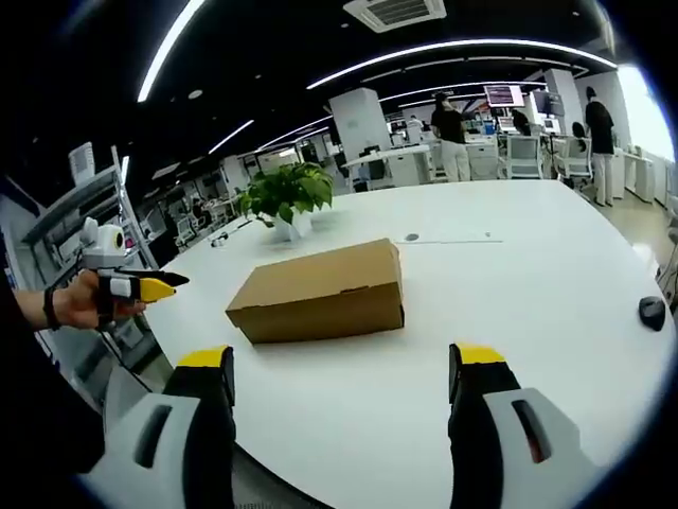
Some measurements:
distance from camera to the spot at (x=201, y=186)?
219.1 in.
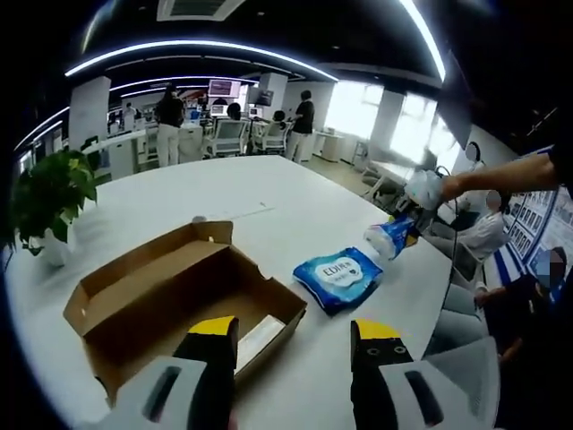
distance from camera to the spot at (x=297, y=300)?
9.5 in.
